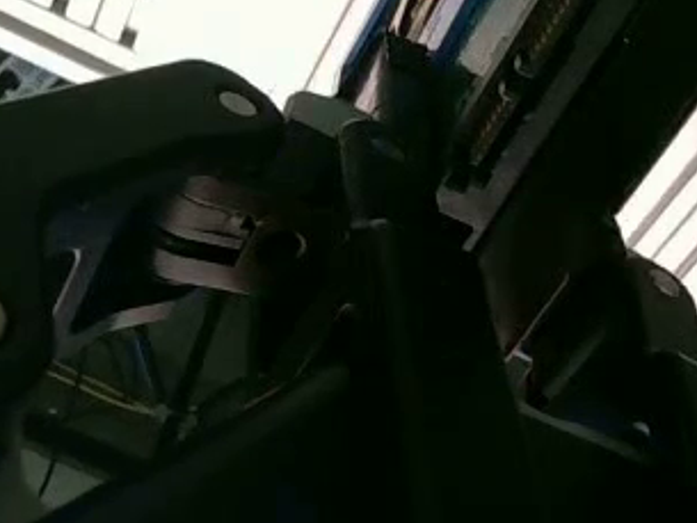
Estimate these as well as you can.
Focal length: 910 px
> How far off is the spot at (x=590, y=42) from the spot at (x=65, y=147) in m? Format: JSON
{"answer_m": 0.062}
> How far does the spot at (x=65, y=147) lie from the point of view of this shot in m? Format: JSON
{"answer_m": 0.093}
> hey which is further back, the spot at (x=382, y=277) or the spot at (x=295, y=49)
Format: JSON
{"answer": "spot at (x=295, y=49)"}
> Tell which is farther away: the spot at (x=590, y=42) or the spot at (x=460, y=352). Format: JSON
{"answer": "spot at (x=590, y=42)"}
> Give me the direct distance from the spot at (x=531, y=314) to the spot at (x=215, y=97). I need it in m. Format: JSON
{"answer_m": 0.053}
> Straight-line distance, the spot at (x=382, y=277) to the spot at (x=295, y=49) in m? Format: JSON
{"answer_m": 0.430}
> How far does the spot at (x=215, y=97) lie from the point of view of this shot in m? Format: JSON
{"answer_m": 0.110}
